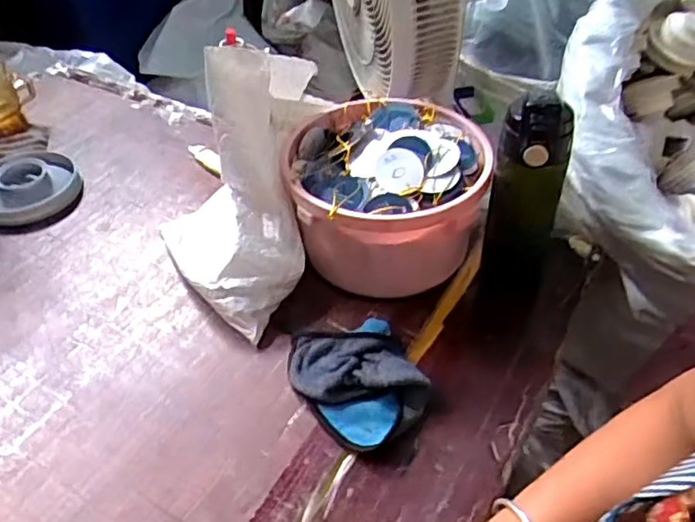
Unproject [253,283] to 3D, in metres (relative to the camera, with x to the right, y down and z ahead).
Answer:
(-0.099, 0.023, 0.643)

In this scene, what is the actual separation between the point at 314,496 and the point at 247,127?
36.2 centimetres

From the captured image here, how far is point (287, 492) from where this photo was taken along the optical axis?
1.721ft

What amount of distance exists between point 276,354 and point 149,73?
156.8cm

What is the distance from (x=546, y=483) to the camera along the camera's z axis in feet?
1.540

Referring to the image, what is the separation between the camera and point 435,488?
0.524 m

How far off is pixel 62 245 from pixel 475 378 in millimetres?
525

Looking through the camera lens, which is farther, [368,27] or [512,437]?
[368,27]

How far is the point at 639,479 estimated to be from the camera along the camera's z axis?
16.98 inches

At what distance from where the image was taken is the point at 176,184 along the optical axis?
2.781 ft

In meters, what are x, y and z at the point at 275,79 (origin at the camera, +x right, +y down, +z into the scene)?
(-0.077, -0.193, 0.652)

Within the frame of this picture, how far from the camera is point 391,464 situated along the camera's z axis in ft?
1.778

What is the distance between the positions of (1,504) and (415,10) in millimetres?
694

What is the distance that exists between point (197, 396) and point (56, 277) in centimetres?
26.0

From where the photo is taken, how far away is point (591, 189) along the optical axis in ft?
2.021

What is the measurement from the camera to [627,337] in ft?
2.570

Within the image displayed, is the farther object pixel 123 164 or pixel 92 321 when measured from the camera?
pixel 123 164

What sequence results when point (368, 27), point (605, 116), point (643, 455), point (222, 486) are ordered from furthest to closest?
point (368, 27)
point (605, 116)
point (222, 486)
point (643, 455)

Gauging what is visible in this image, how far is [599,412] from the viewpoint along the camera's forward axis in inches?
34.00

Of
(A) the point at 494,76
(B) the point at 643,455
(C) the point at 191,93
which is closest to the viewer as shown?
(B) the point at 643,455

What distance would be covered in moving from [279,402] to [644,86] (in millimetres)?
573

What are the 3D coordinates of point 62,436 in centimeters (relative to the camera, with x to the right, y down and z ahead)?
(-26.5, 16.4, 56.9)

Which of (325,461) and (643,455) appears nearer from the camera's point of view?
(643,455)
